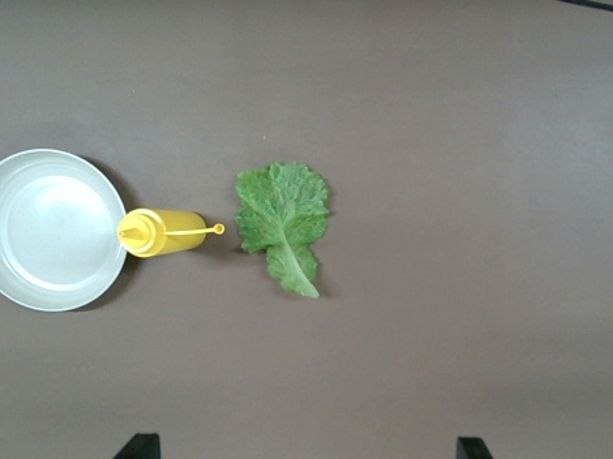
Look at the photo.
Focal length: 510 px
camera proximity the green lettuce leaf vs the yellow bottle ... the yellow bottle
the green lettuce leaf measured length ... 0.151 meters
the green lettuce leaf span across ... 0.105 meters
